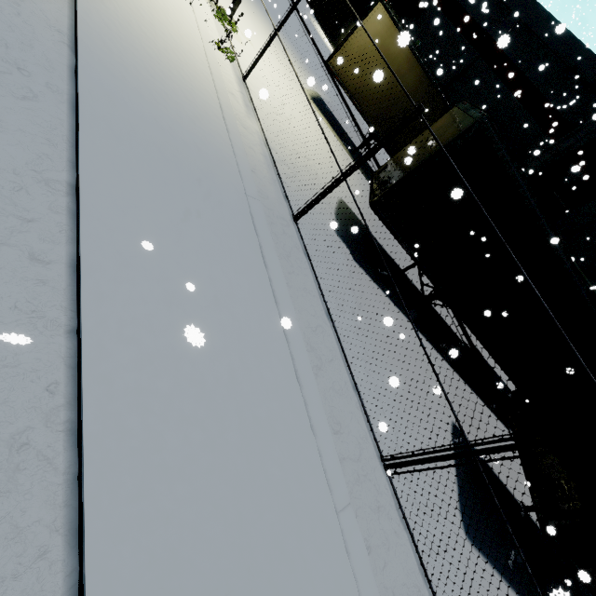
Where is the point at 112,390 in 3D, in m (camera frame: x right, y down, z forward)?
(-1.57, 0.78, 2.52)

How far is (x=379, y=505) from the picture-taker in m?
4.38

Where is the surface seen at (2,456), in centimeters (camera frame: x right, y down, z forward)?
(-199, 107, 201)

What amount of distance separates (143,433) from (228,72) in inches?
352

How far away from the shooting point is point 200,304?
140 inches

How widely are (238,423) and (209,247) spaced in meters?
2.32

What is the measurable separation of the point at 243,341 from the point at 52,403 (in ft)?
6.31

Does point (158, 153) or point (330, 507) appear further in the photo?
point (158, 153)

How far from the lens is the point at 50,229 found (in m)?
2.90

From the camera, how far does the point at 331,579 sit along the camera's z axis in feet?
10.2

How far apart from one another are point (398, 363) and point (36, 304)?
6851mm

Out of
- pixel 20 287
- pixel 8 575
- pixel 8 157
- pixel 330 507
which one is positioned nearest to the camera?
pixel 8 575

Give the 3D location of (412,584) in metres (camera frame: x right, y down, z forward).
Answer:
(1.57, 3.95, 4.11)

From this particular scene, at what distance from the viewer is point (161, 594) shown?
2.15 metres

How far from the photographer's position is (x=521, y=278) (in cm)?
755

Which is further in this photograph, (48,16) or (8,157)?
(48,16)

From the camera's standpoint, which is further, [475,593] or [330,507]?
[475,593]

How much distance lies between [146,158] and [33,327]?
2.66m

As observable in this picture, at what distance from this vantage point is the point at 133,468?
2.36 metres

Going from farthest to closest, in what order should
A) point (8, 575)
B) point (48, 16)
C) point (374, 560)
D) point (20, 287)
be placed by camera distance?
point (48, 16) > point (374, 560) > point (20, 287) > point (8, 575)

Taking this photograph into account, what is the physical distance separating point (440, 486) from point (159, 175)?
297 inches

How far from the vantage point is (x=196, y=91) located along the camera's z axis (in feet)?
19.2

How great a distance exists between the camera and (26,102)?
334 cm
